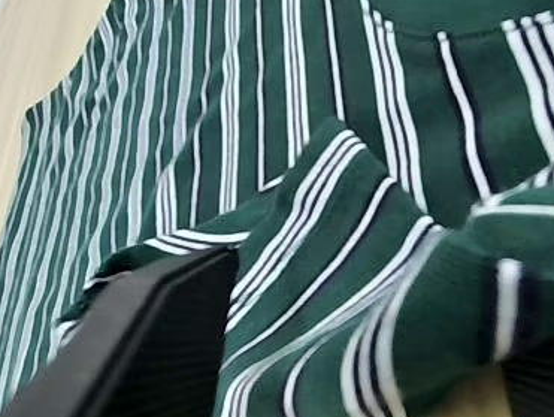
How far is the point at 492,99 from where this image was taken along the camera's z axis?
122mm

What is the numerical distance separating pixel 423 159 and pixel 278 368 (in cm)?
7.3

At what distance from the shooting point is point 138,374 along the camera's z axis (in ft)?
0.207

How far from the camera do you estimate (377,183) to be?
131 millimetres

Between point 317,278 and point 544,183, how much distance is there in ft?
0.220

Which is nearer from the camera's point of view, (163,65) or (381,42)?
(381,42)

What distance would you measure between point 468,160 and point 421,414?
0.221ft

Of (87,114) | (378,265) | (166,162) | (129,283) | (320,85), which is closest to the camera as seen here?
(129,283)

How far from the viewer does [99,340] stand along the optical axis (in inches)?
2.52

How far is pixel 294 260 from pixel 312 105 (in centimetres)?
6.3

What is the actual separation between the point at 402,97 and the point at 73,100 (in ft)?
1.050

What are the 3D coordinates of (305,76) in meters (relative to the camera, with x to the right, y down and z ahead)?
(0.012, -0.052, 0.181)

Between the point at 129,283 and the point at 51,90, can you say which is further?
the point at 51,90

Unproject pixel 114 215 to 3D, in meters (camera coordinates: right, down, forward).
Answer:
(-0.092, 0.005, 0.268)

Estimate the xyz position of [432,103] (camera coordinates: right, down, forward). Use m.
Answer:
(0.047, -0.032, 0.135)

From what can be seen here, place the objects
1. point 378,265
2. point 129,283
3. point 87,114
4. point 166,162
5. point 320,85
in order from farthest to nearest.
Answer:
1. point 87,114
2. point 166,162
3. point 320,85
4. point 378,265
5. point 129,283

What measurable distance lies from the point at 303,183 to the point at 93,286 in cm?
12.2

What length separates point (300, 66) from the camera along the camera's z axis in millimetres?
184

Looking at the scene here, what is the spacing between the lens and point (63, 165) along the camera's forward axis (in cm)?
35.8

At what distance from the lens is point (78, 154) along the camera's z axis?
1.128 feet

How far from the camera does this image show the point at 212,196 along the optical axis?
19.8cm

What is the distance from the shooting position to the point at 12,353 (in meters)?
0.302
